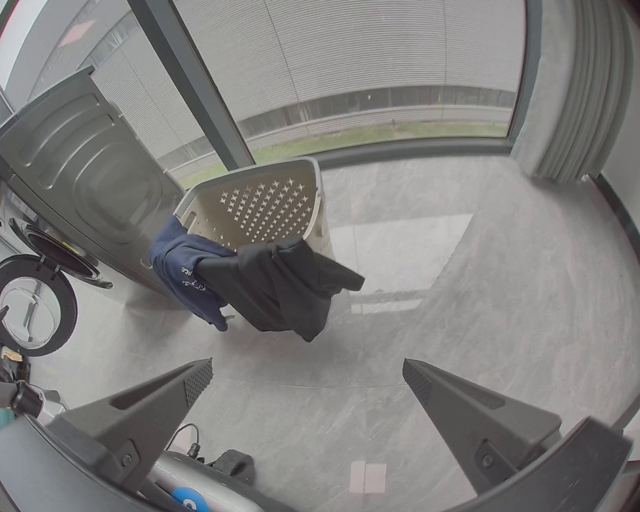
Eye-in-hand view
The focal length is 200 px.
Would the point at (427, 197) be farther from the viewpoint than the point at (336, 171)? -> No.
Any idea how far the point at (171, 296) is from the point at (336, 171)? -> Approximately 88.4 cm.
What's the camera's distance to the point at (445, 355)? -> Approximately 46.2 cm.
